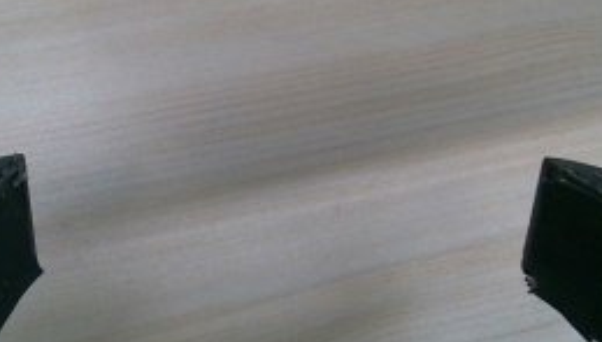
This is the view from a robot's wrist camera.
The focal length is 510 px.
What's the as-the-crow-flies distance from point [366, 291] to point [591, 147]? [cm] 8.1
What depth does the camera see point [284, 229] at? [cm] 13.3
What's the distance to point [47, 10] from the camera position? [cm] 14.1
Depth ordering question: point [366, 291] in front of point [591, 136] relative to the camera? Yep
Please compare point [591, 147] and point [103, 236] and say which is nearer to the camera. point [103, 236]
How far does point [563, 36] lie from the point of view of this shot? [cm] 17.1
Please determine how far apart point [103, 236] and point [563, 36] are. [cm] 15.3
